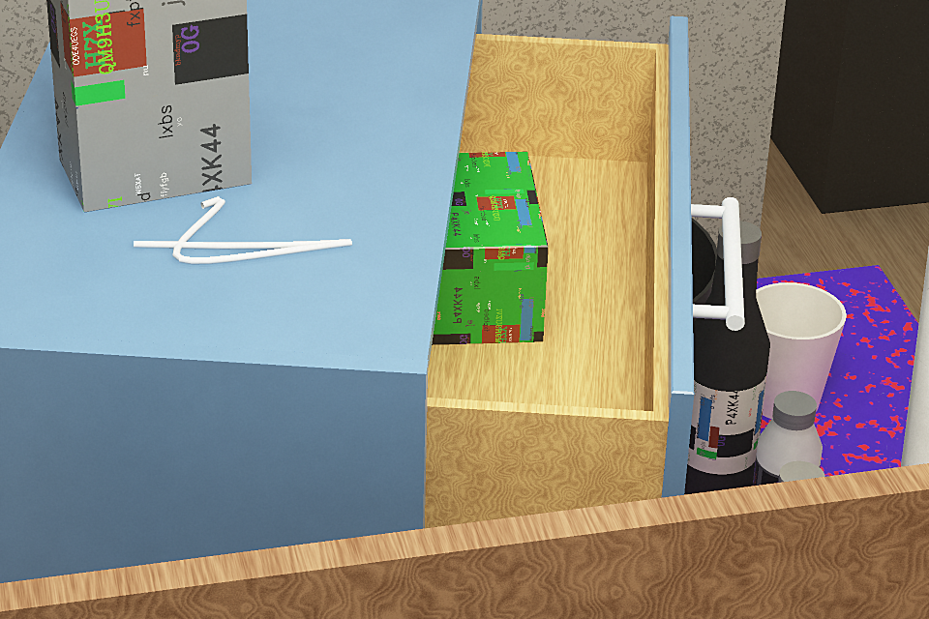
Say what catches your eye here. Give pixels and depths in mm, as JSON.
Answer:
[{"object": "box", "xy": [493, 254], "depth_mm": 1441}]

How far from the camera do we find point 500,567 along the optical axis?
1.161 meters

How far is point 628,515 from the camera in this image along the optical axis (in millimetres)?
1174

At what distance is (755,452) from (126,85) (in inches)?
25.00

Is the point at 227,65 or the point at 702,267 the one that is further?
the point at 702,267

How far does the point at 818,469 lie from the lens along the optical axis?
1580 millimetres

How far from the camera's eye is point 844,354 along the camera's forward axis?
1.952 metres

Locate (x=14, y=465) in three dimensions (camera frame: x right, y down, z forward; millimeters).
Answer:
(-243, 84, 1289)

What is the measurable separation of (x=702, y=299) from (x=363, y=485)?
0.592m

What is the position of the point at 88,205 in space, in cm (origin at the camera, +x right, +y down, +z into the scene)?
(-21.3, -5.9, 135.6)

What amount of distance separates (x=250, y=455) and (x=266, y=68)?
0.327m

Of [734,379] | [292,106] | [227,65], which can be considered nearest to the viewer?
[227,65]

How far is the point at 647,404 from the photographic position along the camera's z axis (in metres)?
1.365

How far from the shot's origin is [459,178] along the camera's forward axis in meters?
1.504

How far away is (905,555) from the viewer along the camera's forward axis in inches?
48.03

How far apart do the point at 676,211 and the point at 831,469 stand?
483 millimetres

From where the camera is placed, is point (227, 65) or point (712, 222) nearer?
point (227, 65)

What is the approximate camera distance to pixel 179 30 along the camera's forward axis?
4.320 feet
